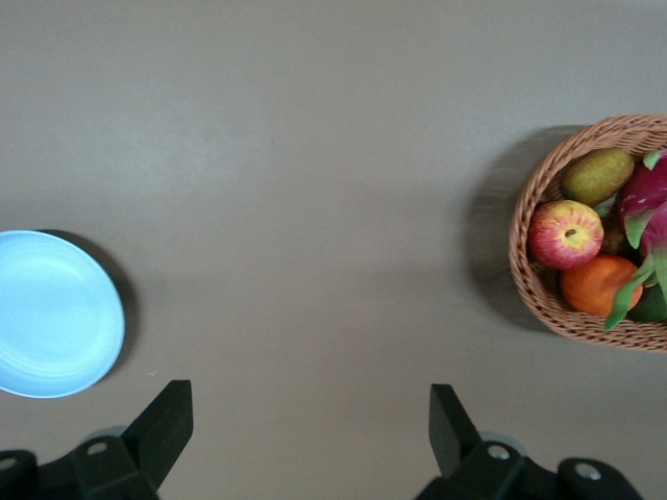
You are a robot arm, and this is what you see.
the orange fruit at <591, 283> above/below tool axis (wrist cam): 1.0 cm up
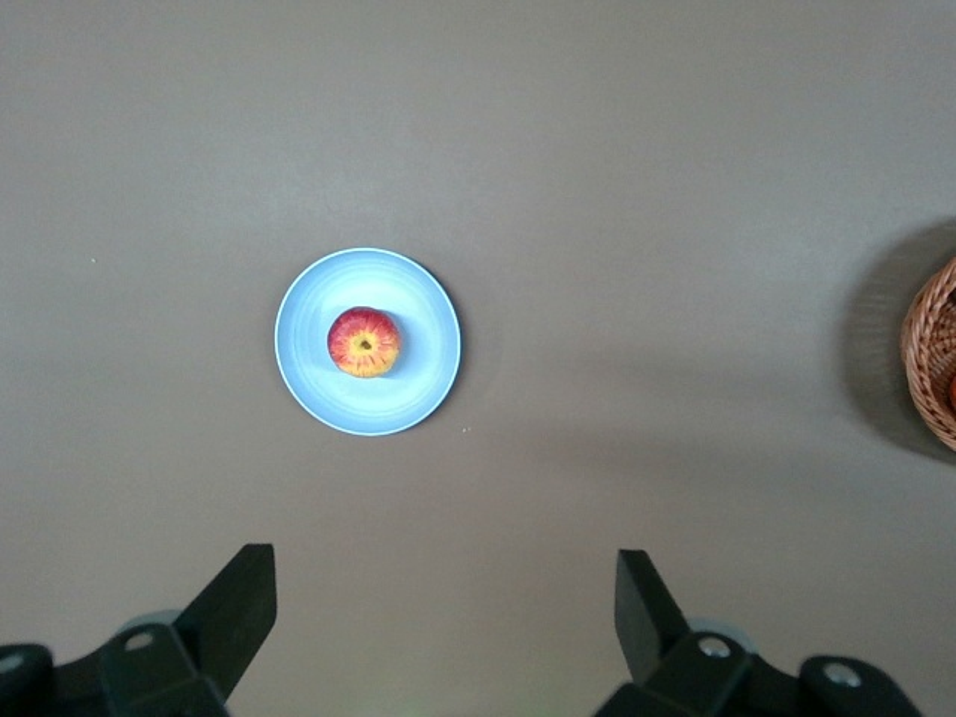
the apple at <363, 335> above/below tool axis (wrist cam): 5.6 cm up
